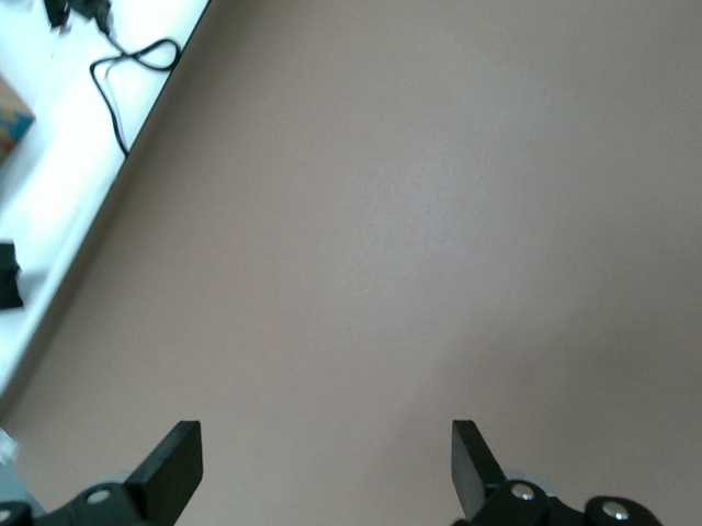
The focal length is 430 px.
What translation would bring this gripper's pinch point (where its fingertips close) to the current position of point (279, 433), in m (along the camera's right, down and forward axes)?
(-0.075, 0.126, 0.318)

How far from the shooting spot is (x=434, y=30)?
0.443 meters

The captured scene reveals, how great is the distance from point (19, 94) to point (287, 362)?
0.538 m

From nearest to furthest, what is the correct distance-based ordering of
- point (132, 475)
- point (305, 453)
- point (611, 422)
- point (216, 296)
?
point (132, 475), point (611, 422), point (305, 453), point (216, 296)

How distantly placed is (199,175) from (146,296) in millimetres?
166

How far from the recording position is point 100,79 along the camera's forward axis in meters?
0.556

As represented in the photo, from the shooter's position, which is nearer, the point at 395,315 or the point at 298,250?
the point at 395,315

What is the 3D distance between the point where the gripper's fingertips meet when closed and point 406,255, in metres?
0.300

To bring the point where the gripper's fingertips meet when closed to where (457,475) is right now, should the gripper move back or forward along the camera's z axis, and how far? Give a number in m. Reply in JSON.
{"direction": "back", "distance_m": 0.024}

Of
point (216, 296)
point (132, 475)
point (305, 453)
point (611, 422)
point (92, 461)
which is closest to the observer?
point (132, 475)

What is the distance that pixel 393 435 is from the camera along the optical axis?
1.469 ft

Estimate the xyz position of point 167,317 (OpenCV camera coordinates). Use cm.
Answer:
(-23.1, 6.1, 52.4)

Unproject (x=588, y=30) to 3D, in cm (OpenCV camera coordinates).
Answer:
(22.5, -22.8, 40.4)

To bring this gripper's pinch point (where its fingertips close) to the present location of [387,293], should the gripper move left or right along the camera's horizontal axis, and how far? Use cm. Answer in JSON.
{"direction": "right", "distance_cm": 4.6}

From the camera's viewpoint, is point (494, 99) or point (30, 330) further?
point (30, 330)

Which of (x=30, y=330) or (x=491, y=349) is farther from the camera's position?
(x=30, y=330)

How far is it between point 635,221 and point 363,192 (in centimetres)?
26.3

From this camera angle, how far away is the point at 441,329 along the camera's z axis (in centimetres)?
43.6

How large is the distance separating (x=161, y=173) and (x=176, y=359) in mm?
232

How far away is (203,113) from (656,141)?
0.484 metres

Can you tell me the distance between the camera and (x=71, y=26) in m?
0.569

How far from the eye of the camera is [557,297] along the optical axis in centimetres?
40.7

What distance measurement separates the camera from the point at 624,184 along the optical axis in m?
0.394

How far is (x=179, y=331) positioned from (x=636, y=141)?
20.90 inches

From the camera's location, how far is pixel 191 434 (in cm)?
14.2

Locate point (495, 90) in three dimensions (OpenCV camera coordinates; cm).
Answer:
(14.2, -17.9, 42.6)

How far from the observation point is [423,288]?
0.442 m
